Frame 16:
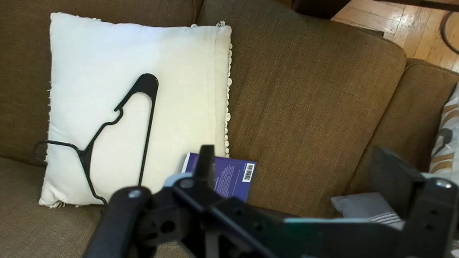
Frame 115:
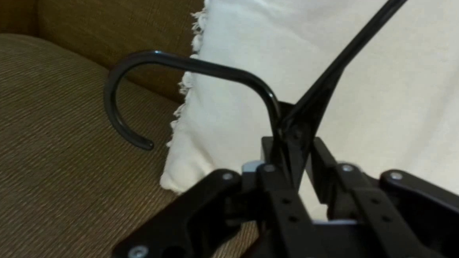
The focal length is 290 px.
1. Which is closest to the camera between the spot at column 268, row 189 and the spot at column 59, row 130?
The spot at column 268, row 189
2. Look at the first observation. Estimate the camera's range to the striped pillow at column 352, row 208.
Around 716 millimetres
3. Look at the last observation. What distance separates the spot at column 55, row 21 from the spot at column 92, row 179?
Around 331 millimetres
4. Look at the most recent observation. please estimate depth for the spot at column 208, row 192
Around 109 millimetres
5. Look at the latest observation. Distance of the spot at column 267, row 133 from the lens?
Around 208 millimetres
